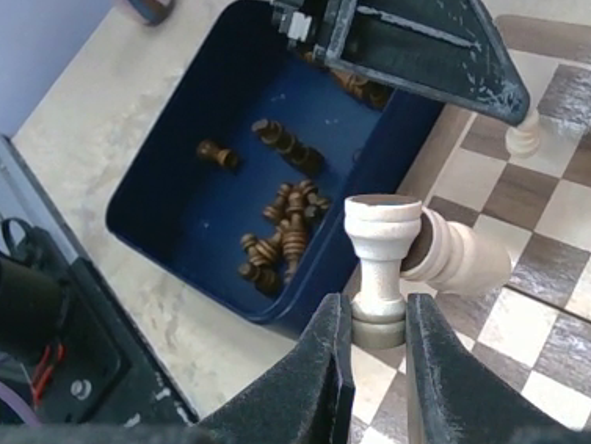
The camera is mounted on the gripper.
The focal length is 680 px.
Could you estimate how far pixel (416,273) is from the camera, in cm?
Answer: ~14.2cm
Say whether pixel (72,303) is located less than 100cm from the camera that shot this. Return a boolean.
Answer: True
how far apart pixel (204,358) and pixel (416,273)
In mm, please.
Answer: ~323mm
